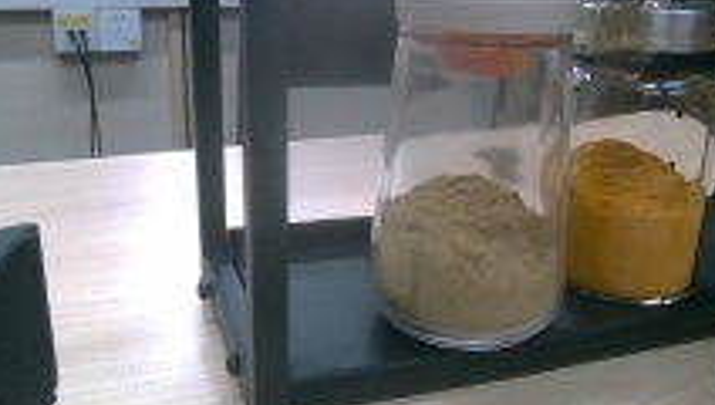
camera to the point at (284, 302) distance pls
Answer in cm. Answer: 22.7 cm
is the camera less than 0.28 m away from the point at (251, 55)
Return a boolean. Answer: True
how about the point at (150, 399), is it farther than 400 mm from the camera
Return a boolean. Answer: False
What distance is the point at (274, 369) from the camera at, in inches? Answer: 9.0 in
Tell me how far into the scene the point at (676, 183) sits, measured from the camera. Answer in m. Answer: 0.311 m
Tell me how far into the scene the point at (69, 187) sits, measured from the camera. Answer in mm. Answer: 498 mm
